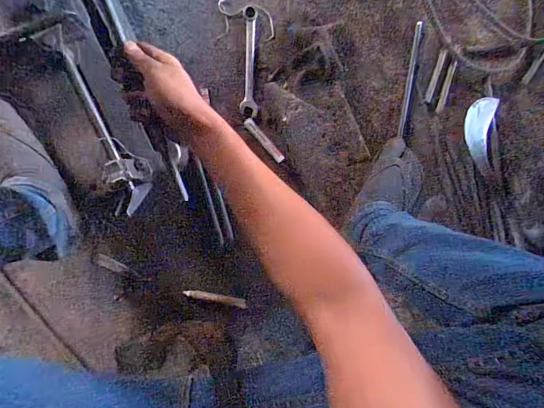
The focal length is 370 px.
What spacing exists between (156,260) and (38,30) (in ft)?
1.31

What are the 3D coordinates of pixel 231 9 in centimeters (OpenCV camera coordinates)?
(-7.4, -35.7, 69.6)

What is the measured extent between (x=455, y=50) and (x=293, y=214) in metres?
0.60

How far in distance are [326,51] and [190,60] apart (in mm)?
251

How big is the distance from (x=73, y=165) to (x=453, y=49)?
75.0 centimetres

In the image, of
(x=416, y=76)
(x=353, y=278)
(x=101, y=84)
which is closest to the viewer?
(x=353, y=278)

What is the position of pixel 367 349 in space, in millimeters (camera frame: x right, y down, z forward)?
(78, 119, 297)

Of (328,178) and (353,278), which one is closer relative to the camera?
(353,278)

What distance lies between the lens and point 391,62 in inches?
28.89

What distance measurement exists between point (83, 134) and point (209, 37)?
28.5cm

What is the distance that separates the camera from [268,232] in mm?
397

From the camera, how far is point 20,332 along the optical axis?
0.68m

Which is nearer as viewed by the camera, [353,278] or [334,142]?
[353,278]

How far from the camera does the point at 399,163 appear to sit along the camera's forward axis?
0.65 m

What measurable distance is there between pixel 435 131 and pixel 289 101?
0.31m

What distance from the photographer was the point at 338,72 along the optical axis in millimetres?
666

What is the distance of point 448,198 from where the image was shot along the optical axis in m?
0.73

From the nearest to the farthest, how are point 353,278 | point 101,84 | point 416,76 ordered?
point 353,278, point 101,84, point 416,76

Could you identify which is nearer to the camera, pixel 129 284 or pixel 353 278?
pixel 353 278

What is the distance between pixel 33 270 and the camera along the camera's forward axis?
0.67 metres

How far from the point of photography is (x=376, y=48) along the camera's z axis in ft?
2.42

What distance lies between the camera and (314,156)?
67.2cm

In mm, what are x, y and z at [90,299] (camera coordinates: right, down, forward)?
(-330, 175, 684)
